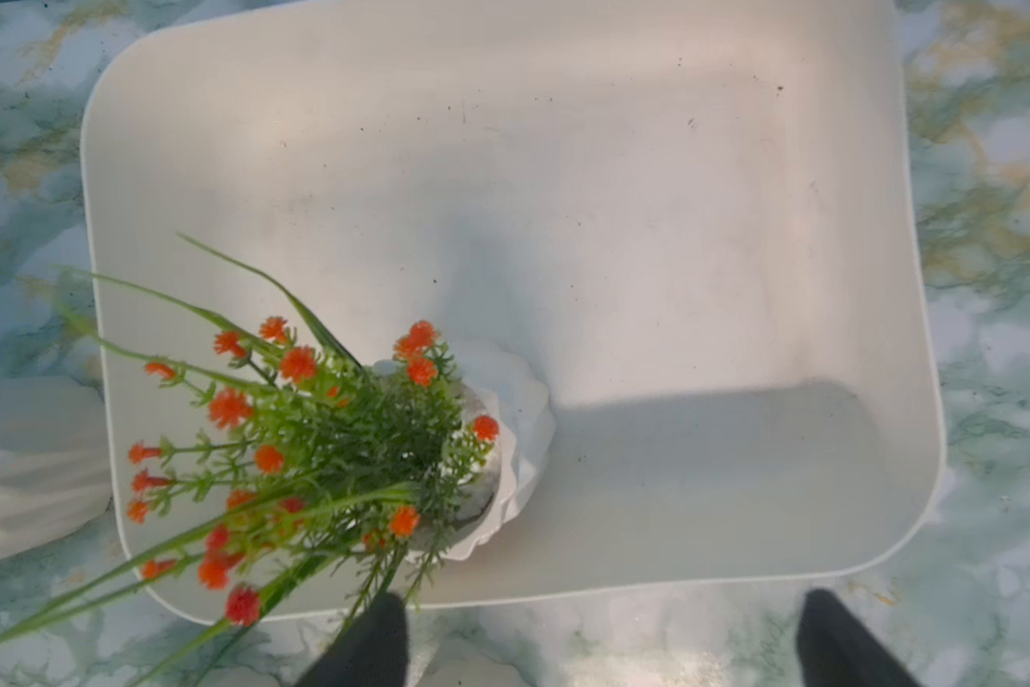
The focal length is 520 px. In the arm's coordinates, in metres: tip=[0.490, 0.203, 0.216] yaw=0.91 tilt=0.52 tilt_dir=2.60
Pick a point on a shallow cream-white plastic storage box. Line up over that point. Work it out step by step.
Shallow cream-white plastic storage box: at (620, 171)
Where the gripper would land: (616, 439)
Offset right in the picture ~ 0.003 m
Offset up in the picture ~ 0.140 m
Picture right, in the arm's axes = (cos(yaw), sin(yaw)) = (cos(0.91), sin(0.91)) = (0.614, 0.790)
Picture up, in the arm's axes = (-sin(yaw), cos(yaw)) = (-0.790, 0.614)
Move = offset right * picture right + offset up * picture up = 0.003 * (0.614, 0.790) + 0.140 * (-0.790, 0.614) = (-0.109, 0.088) m
Target = tip + move = (0.490, 0.203) + (-0.109, 0.088) = (0.381, 0.291) m
Distance to move = sqrt((-0.109)**2 + 0.088**2) = 0.140 m
Already lined up (within 0.02 m)? 0.140 >= 0.02, so no
